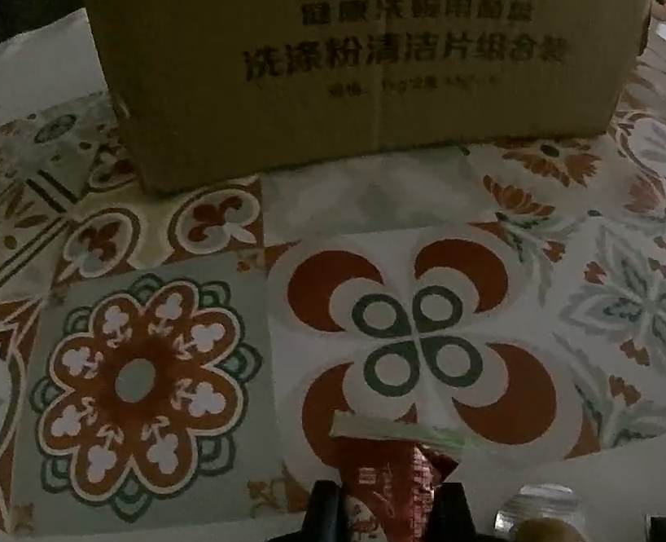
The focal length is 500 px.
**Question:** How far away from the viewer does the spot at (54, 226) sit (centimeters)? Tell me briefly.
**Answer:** The spot at (54, 226) appears at a camera distance of 20.8 cm.

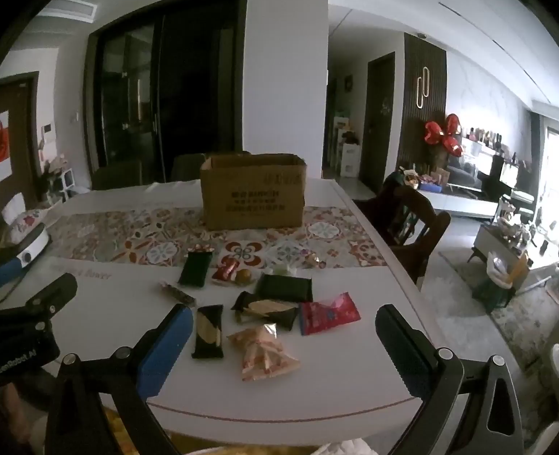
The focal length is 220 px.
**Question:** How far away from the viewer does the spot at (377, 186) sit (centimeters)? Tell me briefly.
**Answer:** The spot at (377, 186) appears at a camera distance of 293.5 cm.

